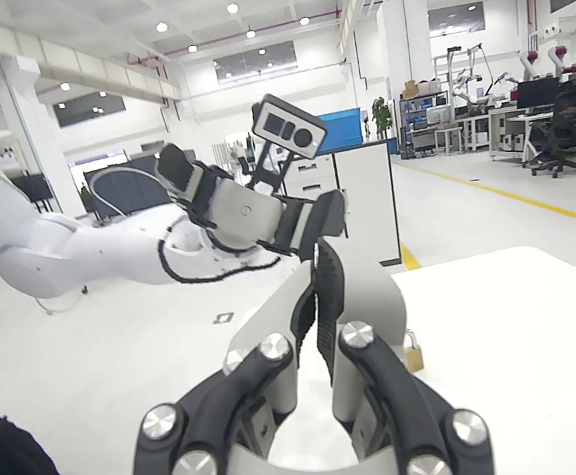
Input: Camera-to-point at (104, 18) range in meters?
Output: 5.04 m
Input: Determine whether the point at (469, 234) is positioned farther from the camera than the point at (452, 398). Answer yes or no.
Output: Yes
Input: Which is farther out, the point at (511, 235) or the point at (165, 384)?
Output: The point at (511, 235)
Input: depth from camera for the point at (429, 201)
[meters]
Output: 3.65 m
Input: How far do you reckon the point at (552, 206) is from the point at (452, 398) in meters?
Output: 3.14 m
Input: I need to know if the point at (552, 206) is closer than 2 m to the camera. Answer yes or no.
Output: No
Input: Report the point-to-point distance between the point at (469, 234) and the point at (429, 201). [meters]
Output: 1.26 m
